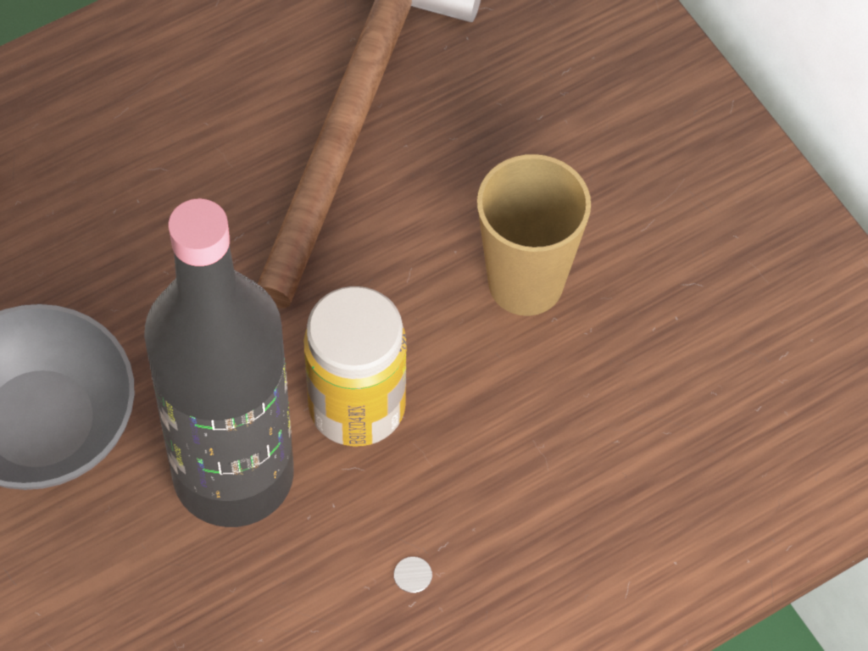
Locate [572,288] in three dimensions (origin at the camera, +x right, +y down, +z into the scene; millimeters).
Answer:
(90, -24, 1528)

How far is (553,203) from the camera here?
1.487 metres

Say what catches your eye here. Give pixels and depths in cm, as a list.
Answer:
- bottle (219, 377): 127.5 cm
- cup (531, 219): 150.7 cm

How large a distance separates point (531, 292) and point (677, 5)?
277 mm

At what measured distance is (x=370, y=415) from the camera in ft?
4.691

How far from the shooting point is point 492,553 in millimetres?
1439

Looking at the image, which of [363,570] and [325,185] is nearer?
[363,570]

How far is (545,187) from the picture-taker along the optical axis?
1.478 meters

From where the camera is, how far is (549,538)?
1444 mm

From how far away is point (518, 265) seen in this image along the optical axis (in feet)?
4.749

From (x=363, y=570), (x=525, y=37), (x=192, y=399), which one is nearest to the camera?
(x=192, y=399)

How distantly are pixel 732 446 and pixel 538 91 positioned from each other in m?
0.291

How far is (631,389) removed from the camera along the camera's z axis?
1.494m

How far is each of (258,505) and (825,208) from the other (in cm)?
43.4

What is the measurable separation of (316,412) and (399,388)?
0.057 metres

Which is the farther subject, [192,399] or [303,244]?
[303,244]

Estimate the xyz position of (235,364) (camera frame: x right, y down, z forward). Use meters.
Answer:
(-0.108, 0.021, 1.272)

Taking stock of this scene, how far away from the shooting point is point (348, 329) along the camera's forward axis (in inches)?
54.72
